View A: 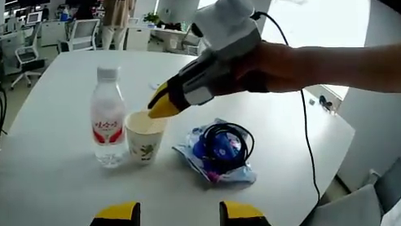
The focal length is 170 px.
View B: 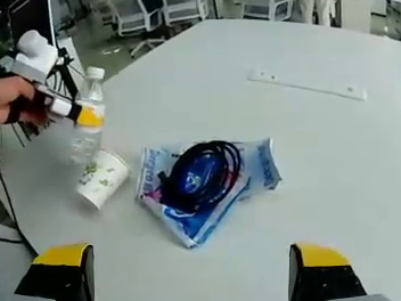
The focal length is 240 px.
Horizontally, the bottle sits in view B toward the left.
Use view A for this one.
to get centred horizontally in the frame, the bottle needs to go right.
